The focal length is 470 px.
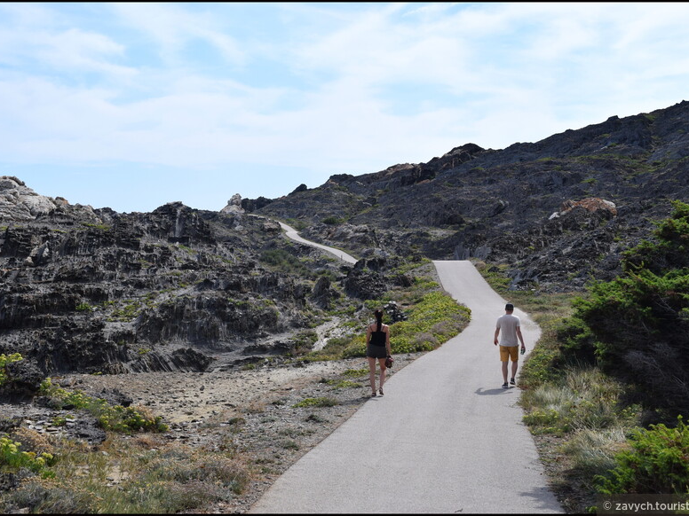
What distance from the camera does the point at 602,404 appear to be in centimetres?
886

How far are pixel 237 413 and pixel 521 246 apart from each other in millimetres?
46326

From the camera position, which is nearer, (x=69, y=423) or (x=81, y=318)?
(x=69, y=423)

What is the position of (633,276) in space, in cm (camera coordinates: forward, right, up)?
(699, 419, -27)

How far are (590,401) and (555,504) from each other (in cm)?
434

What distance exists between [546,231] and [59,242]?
1873 inches

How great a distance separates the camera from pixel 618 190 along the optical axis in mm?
77583

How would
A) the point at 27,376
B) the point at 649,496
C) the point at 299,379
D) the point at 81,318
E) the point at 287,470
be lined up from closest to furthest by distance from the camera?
the point at 649,496
the point at 287,470
the point at 27,376
the point at 299,379
the point at 81,318

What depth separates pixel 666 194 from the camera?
5376cm

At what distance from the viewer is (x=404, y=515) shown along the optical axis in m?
5.19

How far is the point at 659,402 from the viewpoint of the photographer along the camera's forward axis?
22.4ft

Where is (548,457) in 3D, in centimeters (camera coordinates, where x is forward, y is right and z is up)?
(717, 304, -299)

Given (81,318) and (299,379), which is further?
(81,318)

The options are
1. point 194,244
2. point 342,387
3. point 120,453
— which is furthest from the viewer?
point 194,244

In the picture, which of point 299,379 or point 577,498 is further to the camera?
point 299,379

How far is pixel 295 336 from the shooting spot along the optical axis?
2687cm

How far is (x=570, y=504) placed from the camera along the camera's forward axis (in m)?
5.65

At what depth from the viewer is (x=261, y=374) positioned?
19835mm

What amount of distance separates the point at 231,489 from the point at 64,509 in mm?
1891

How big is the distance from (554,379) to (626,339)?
5297mm

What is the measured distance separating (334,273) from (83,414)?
4146 centimetres

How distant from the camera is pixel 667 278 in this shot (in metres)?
7.02

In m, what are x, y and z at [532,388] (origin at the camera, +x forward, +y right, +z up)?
(11.39, 4.46, -3.11)
